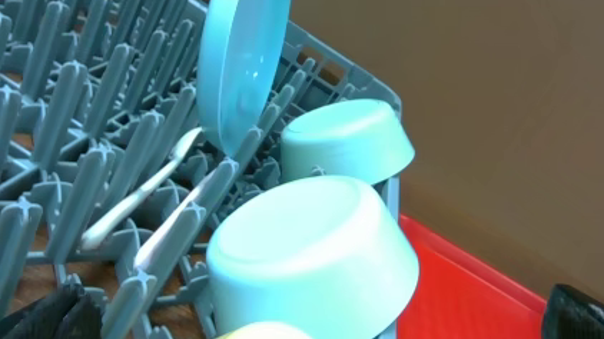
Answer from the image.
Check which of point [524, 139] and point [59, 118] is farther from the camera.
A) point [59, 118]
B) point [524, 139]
B) point [524, 139]

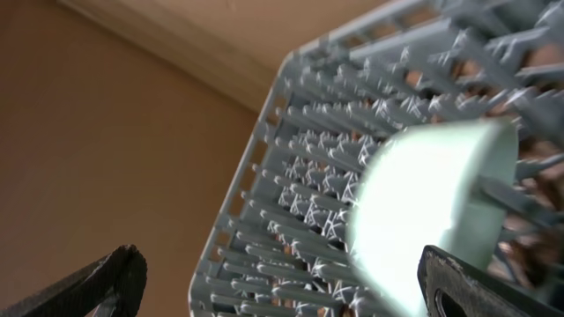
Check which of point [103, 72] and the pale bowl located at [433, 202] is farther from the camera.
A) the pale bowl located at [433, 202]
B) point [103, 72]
B) point [103, 72]

